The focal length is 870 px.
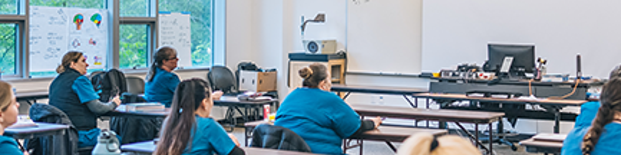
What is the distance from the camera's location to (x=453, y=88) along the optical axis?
8.48 m

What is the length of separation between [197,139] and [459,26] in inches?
249

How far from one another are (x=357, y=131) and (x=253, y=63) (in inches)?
217

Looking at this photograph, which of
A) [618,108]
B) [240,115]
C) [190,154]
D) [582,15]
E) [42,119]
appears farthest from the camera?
[240,115]

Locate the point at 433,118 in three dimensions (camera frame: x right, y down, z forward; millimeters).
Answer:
(885, 294, 6289)

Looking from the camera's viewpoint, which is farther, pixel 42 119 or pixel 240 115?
pixel 240 115

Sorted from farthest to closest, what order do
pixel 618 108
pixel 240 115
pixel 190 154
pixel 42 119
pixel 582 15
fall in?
pixel 240 115 > pixel 582 15 > pixel 42 119 > pixel 190 154 > pixel 618 108

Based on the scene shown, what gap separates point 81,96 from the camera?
613cm

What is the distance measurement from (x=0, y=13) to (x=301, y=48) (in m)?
3.98

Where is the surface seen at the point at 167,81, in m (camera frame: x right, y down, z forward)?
(-1.13, 0.03, 6.85)

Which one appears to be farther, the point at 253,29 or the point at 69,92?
the point at 253,29

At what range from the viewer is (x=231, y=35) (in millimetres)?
10523

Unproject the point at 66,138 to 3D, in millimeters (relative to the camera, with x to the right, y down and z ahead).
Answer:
(-1676, 418, 5920)

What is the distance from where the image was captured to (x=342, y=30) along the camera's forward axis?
409 inches

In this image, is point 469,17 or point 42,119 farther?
point 469,17

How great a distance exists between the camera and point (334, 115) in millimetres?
4735

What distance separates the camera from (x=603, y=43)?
29.3 ft

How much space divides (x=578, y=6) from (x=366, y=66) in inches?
99.0

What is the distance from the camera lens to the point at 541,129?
31.1 feet

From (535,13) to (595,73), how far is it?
0.87 m

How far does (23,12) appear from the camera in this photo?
786cm

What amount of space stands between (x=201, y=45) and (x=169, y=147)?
6.68 metres

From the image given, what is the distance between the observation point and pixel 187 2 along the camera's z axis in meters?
10.0
